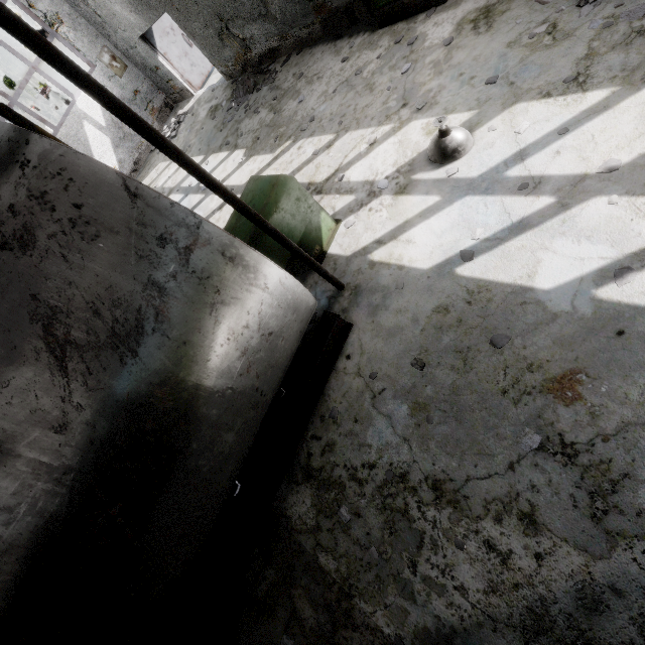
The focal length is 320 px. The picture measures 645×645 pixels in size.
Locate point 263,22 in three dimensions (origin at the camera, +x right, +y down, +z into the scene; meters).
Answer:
(-1.48, -7.55, 8.12)

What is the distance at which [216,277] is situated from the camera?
2.46 metres

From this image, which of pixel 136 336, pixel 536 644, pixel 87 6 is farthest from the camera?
pixel 87 6

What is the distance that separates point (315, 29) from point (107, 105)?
7745 mm

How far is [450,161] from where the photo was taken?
172 inches

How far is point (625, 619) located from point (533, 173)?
4024 mm

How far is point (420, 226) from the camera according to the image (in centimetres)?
432

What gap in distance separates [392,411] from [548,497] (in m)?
1.53

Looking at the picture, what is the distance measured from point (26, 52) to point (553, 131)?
72.2 feet

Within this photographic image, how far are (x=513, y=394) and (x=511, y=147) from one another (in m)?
3.00

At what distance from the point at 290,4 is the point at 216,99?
14.5 feet

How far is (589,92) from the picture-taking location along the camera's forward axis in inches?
143

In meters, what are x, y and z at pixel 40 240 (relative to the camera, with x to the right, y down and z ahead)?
(-1.80, -0.53, 2.07)

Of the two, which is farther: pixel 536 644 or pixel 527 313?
pixel 527 313

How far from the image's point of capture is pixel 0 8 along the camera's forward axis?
1857 mm

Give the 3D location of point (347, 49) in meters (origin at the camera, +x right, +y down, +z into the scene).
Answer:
(0.54, -5.91, 7.00)

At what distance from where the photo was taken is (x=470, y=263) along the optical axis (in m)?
3.74

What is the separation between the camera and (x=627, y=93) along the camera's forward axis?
11.1ft

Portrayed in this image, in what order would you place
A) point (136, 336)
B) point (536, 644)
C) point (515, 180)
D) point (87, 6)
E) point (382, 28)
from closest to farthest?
point (136, 336), point (536, 644), point (515, 180), point (382, 28), point (87, 6)

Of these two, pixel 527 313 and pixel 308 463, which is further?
pixel 308 463

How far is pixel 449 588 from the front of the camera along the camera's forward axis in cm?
283

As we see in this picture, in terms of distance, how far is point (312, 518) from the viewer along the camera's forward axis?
378 cm

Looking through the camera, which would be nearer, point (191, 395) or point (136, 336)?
point (136, 336)
